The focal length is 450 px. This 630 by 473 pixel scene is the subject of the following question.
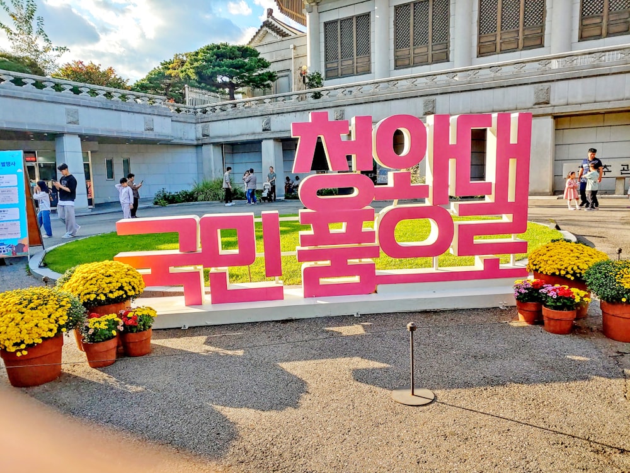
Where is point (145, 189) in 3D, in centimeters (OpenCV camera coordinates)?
(-1139, -315, 3031)

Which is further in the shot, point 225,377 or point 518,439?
point 225,377

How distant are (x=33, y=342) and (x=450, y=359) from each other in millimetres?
4382

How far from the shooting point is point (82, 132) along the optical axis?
23250mm

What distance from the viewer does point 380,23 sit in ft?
90.0

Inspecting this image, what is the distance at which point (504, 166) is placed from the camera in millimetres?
6949

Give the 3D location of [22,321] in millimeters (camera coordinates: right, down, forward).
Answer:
(-2957, 856, 4566)

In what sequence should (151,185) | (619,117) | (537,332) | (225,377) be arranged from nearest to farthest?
(225,377), (537,332), (619,117), (151,185)

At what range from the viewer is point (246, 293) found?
664cm

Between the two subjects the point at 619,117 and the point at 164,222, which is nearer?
the point at 164,222

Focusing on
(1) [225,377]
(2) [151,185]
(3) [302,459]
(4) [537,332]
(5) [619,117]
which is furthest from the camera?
(2) [151,185]

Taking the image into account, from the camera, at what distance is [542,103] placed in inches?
816

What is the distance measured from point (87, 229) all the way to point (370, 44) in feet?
67.2

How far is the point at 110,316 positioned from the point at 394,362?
3.28 metres

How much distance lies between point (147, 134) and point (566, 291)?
25906 mm

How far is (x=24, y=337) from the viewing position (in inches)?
177

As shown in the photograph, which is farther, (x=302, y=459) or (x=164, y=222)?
(x=164, y=222)

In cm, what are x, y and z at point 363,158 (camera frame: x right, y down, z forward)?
(71, -115, 666)

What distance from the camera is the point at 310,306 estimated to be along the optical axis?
21.3 ft

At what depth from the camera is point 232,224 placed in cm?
654

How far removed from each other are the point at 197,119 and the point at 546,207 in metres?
22.6

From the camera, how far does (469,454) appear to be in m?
3.37

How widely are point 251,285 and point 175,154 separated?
1045 inches
